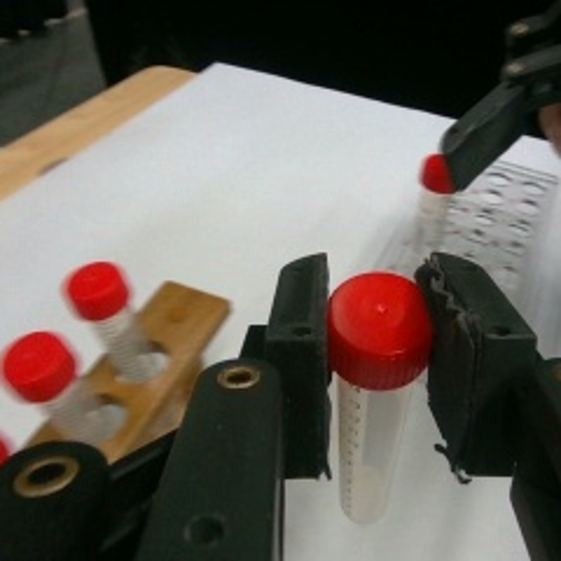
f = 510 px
What width must the gripper clear to close on the red screw cap @ (97,288)?
17 mm.

What's the depth of the red screw cap @ (97,288) in this frame?
175 mm.

